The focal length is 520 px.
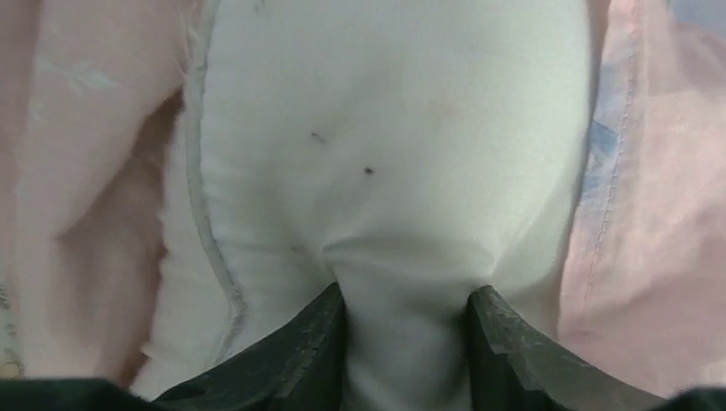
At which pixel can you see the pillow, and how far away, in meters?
(390, 116), 0.128 meters

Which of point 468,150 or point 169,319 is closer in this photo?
point 468,150

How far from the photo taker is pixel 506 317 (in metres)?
0.11

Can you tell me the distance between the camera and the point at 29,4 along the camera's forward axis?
0.541 ft

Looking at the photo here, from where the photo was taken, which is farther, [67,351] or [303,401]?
[67,351]

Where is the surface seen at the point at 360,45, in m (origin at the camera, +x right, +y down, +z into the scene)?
(0.000, -0.039, 0.130)

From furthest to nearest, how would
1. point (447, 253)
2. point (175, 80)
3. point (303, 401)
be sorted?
point (175, 80)
point (447, 253)
point (303, 401)

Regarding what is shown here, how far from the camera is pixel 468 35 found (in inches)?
5.05

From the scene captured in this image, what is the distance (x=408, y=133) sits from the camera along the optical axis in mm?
127

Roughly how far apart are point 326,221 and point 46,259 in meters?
0.08

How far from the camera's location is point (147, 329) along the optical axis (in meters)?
0.17

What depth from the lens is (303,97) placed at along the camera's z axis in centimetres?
13.4

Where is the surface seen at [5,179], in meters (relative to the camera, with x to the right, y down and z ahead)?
(-0.109, -0.008, 0.172)

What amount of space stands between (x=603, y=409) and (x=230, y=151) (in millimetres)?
111

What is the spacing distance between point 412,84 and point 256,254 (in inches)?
2.42

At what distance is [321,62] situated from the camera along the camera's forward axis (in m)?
0.13

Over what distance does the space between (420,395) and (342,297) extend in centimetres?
3.0

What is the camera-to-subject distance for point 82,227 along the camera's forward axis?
6.40 inches
